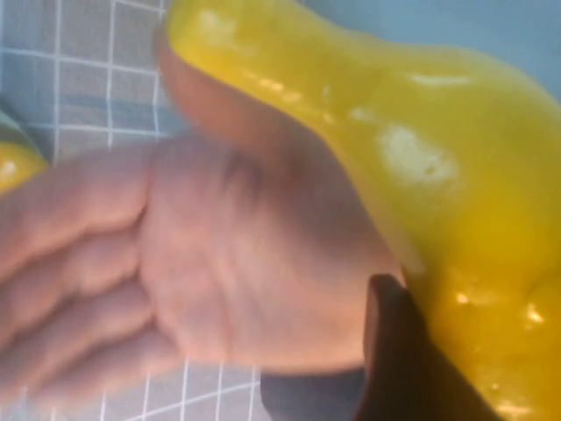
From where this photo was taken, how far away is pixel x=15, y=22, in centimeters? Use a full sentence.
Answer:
Pixel x=15, y=22 sits 37.8 centimeters from the camera.
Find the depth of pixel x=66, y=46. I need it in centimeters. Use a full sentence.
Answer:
From the lens, pixel x=66, y=46 is about 40.6 centimeters away.
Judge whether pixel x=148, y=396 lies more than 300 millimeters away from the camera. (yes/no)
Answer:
yes
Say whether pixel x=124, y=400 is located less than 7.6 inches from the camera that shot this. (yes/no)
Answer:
no
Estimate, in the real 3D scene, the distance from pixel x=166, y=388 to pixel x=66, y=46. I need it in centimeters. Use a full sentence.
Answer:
Going straight from pixel x=166, y=388 to pixel x=66, y=46 covers 29.3 centimeters.
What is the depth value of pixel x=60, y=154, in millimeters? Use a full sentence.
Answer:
Seen from the camera, pixel x=60, y=154 lies at a depth of 411 millimeters.
